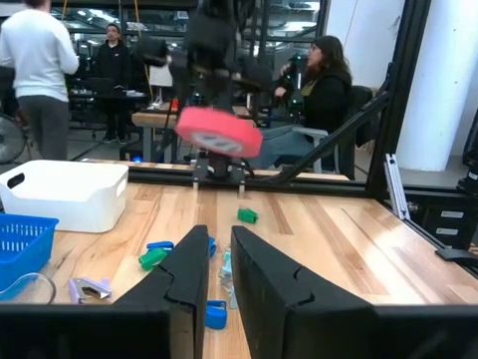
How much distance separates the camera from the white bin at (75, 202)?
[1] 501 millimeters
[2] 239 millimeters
[1]
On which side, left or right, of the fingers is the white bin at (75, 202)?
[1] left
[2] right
[1]
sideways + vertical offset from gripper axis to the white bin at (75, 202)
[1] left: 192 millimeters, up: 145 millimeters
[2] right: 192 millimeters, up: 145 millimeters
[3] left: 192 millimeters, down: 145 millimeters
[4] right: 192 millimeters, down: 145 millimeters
[3]
